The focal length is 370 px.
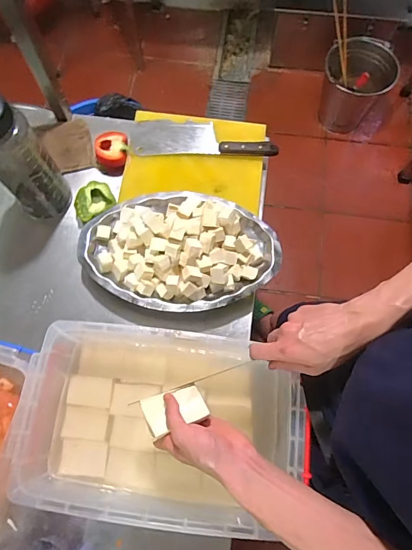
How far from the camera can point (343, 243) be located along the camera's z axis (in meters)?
1.751

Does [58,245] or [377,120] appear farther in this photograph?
[377,120]

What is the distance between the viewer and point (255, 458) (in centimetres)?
41.1

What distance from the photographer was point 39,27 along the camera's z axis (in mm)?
1709

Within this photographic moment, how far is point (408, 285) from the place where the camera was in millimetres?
416

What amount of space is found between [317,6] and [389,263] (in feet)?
3.946

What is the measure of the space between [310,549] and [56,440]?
0.416m

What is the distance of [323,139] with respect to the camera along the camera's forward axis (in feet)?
5.770

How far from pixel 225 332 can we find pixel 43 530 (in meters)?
0.442

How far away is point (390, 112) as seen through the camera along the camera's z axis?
1878 millimetres

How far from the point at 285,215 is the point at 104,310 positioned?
1.193 metres

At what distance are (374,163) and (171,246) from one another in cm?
147.3

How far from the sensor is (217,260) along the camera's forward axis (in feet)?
2.225

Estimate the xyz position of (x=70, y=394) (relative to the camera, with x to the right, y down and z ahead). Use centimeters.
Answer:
(-22.7, 20.1, 61.6)

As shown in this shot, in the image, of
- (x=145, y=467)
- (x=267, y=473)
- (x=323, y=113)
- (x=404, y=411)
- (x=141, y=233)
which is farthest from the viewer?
(x=323, y=113)

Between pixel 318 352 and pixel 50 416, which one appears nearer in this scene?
pixel 318 352

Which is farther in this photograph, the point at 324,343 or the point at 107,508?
the point at 107,508

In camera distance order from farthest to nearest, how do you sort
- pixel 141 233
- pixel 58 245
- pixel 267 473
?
pixel 58 245 → pixel 141 233 → pixel 267 473

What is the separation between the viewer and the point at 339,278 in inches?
71.37

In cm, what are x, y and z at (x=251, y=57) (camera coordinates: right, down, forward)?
(24.4, -116.4, 197.4)

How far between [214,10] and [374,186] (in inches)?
51.75

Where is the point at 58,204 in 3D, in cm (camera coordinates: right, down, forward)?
(-30.5, -14.6, 76.0)

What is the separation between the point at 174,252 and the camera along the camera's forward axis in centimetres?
64.6
